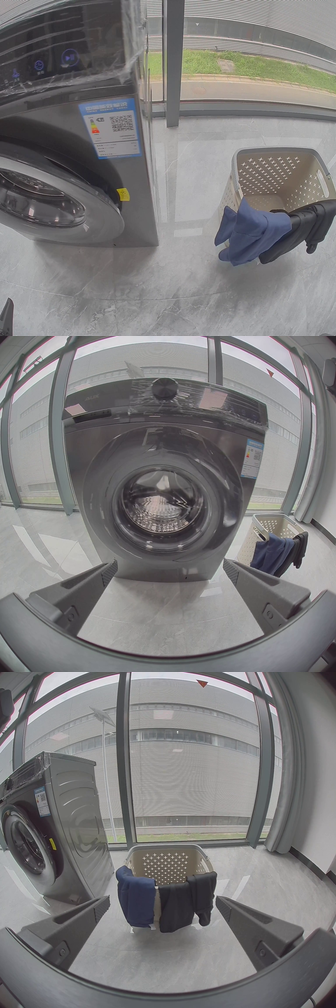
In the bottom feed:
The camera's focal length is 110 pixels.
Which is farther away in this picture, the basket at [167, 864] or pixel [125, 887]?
the basket at [167, 864]
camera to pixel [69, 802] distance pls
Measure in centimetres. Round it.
37 cm
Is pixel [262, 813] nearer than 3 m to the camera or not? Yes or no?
yes
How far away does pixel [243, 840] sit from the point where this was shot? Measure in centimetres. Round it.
135 cm
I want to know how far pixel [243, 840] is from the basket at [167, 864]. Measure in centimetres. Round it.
122 cm
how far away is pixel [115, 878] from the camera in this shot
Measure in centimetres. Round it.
82 cm
